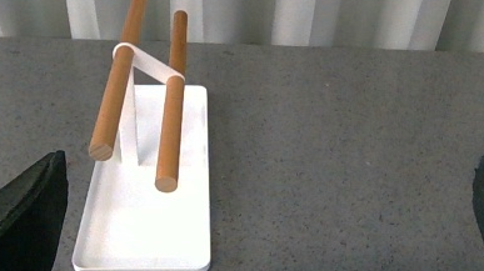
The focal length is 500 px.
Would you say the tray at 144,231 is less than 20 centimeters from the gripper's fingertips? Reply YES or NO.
NO

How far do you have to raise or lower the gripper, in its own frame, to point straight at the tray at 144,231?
25.7 centimeters down

